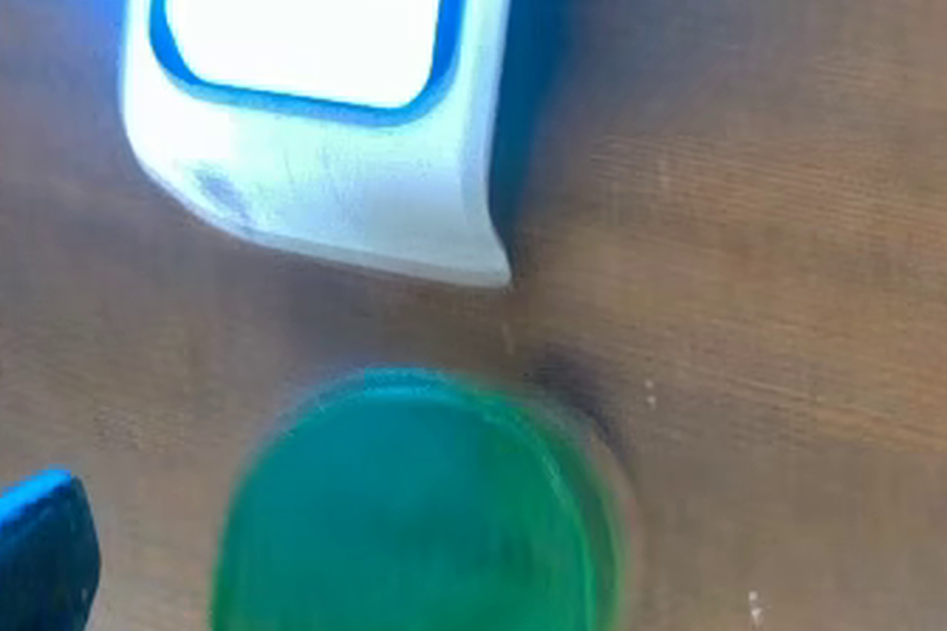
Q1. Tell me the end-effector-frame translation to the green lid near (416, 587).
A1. Left: 19 mm; down: 48 mm; forward: 35 mm

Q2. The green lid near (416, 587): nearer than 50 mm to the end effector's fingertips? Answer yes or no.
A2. No

